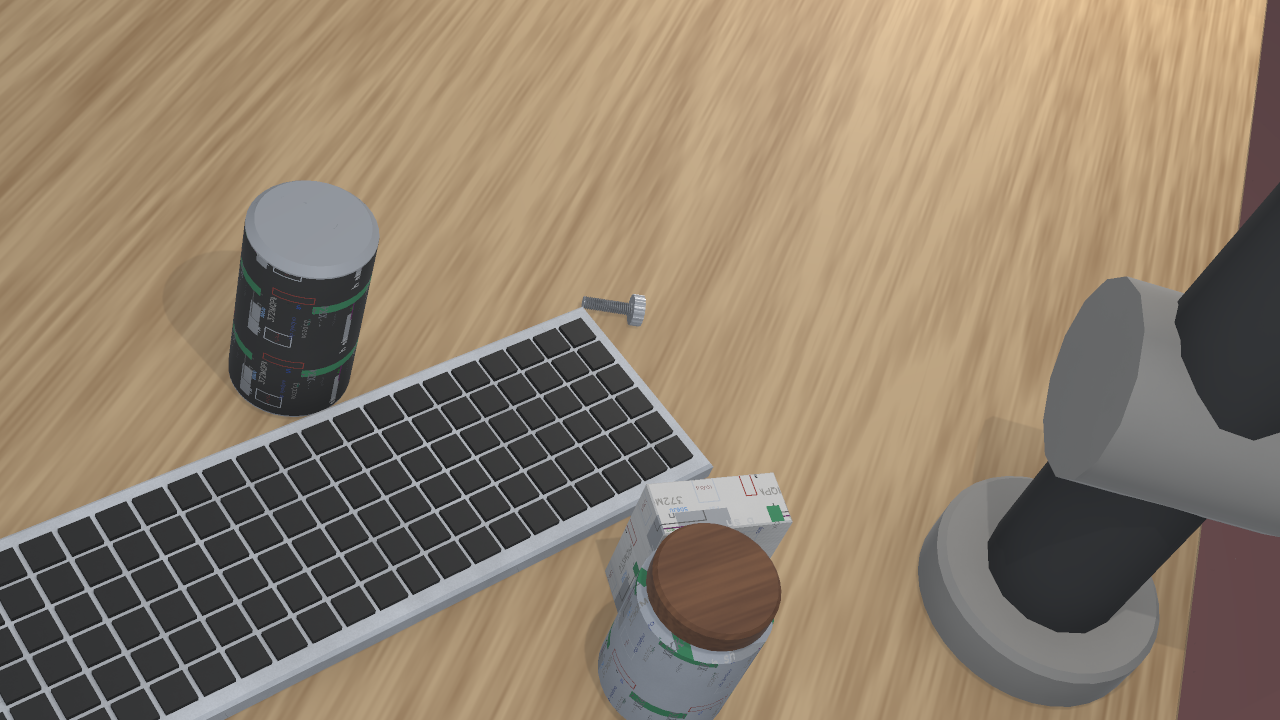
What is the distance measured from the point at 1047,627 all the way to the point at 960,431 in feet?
0.530

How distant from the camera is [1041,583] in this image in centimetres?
84.8

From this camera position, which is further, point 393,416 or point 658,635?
point 393,416

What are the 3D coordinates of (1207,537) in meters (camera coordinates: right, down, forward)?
(0.799, 0.250, 2.243)

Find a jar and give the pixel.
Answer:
(689, 625)

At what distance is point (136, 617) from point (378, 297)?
256 millimetres

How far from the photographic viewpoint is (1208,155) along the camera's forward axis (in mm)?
1249

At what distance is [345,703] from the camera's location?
76.7cm

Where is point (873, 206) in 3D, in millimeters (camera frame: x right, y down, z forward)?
(162, -106, 1103)

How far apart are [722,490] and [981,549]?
177 mm

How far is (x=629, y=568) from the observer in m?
0.820

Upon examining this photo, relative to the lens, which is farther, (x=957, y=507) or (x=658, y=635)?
(x=957, y=507)

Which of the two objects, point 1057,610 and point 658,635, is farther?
point 1057,610

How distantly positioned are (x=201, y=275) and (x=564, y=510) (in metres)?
0.252

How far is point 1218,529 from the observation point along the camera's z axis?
225.9cm

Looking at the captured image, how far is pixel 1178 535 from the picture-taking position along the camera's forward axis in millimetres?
797

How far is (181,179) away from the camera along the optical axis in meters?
0.949

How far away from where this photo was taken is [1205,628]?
2136 millimetres

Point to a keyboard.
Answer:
(329, 531)
